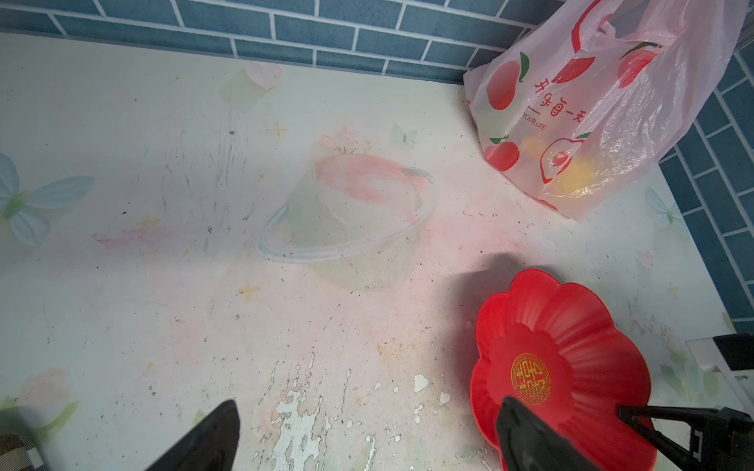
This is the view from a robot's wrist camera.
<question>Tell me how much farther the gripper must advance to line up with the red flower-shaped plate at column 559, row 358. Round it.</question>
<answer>Something like 0.20 m.</answer>
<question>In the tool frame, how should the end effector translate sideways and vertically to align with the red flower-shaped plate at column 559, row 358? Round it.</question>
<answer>Move 0.27 m to the right and 0.20 m down.</answer>
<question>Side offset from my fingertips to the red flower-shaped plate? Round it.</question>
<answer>Should be 0.27 m to the right.</answer>
